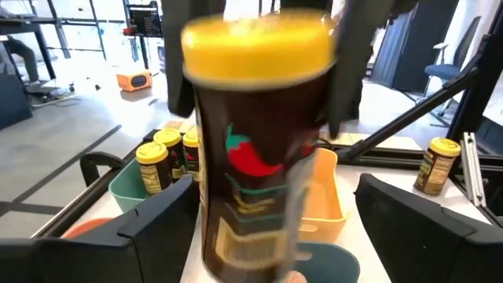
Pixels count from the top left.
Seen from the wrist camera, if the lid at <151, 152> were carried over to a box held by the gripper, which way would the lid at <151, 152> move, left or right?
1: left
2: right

2

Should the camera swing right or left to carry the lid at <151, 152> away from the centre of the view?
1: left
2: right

2

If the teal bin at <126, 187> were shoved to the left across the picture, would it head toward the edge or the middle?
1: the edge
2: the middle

1

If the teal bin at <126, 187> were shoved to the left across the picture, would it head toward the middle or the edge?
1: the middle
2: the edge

2

